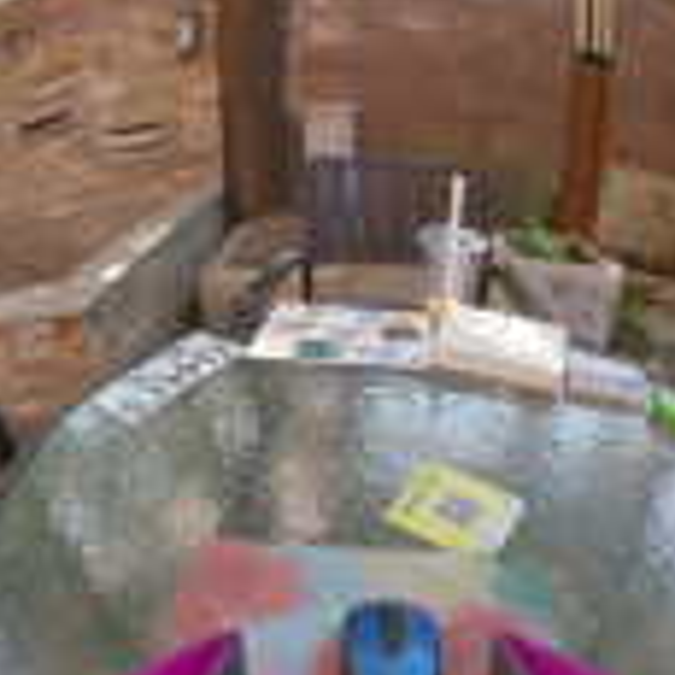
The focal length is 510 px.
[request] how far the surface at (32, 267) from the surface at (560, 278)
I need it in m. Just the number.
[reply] 3.549
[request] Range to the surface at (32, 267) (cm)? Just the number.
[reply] 340.0
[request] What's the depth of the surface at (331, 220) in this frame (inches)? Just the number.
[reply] 50.3
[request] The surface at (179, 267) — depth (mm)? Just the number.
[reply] 2417
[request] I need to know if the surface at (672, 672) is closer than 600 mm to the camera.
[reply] Yep
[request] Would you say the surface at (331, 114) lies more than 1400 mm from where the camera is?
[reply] Yep
